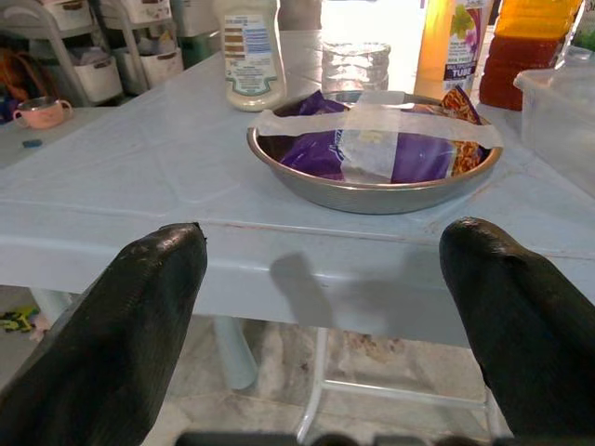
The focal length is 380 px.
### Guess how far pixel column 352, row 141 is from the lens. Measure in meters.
Roughly 0.239 m

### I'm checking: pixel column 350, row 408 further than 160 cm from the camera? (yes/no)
No

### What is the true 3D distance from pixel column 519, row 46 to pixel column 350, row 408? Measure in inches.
Roughly 31.2 in

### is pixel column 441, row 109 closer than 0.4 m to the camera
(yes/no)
Yes

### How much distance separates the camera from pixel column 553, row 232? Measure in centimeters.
Roughly 21.1 cm

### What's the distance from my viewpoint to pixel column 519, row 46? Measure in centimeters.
Roughly 35.1 cm

